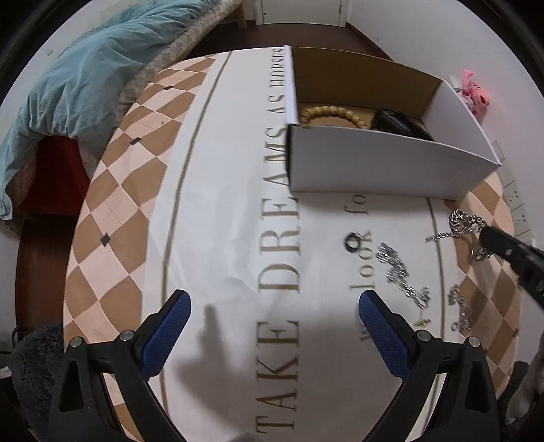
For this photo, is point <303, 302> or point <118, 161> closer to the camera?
Point <303, 302>.

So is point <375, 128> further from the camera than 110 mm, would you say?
Yes.

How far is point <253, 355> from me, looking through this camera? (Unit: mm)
Roughly 122 mm.

